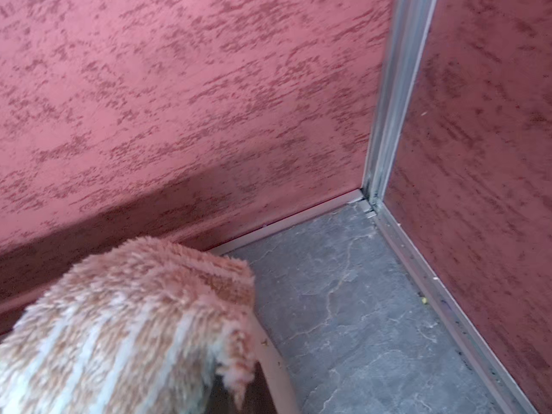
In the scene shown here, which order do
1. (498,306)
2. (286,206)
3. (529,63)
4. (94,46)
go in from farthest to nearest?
(286,206)
(498,306)
(529,63)
(94,46)

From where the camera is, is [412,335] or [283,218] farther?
[283,218]

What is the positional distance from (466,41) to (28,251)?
668 millimetres

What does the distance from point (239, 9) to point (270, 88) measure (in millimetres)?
103

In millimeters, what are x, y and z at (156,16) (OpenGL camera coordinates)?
(-122, 180, -282)

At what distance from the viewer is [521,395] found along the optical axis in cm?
47.2

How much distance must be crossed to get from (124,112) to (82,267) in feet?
0.947

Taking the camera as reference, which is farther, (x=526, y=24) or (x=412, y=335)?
(x=412, y=335)

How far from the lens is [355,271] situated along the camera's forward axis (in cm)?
54.2

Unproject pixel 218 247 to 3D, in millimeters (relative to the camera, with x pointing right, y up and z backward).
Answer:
(-128, -81, -611)

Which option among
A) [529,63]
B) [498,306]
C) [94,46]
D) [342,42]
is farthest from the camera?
[498,306]

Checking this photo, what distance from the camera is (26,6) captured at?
0.757 ft

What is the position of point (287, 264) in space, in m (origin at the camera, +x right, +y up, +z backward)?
(0.018, -0.104, -0.562)

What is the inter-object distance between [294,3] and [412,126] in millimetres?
263

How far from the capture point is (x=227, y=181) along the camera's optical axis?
0.493m

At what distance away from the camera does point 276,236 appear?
598 mm

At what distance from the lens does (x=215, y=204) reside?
522 millimetres

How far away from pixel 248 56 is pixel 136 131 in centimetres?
16.7

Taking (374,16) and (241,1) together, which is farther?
(374,16)

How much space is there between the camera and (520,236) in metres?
0.380

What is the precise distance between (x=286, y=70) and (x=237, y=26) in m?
0.088

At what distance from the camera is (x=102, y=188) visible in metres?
0.398

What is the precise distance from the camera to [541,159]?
1.065 feet
